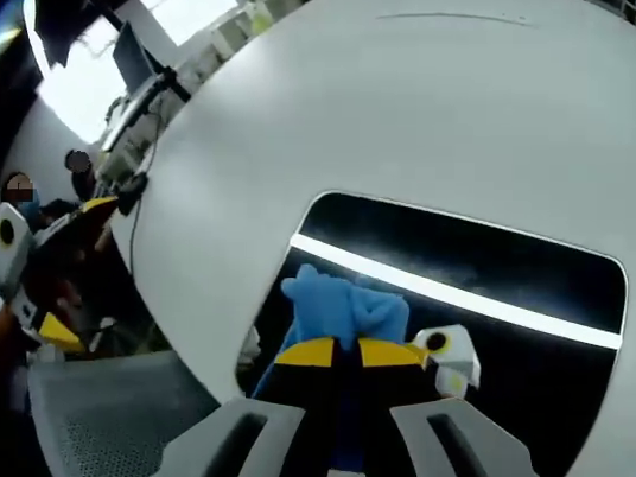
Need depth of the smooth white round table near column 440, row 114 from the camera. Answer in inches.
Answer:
6.7 in
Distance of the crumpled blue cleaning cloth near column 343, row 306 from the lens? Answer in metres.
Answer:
0.113 m
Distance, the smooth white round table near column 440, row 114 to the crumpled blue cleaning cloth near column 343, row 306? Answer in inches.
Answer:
6.7 in
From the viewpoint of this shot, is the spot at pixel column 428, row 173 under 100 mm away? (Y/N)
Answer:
N
